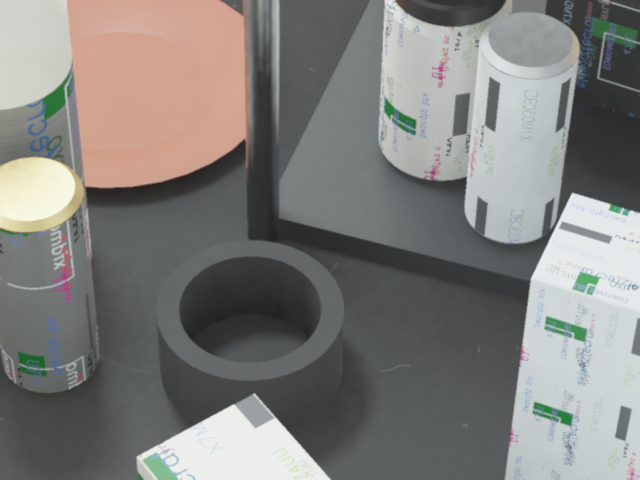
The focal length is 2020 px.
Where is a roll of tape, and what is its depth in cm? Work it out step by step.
Pixel: (251, 292)
Opposite edges: (157, 330), (342, 339)
Size in pixels = sqrt((342 - 157)^2 + (339 - 330)^2) = 185 px
True size ≈ 9.8 cm
Depth = focal length * true size / size in pixels = 2020 * 9.8 / 185 = 107.0 cm
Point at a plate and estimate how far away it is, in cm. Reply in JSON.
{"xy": [156, 87], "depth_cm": 126.3}
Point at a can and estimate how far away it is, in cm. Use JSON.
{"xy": [45, 278], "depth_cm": 102.7}
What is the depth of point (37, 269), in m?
1.021
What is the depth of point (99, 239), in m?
1.178
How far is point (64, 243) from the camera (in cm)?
101.6
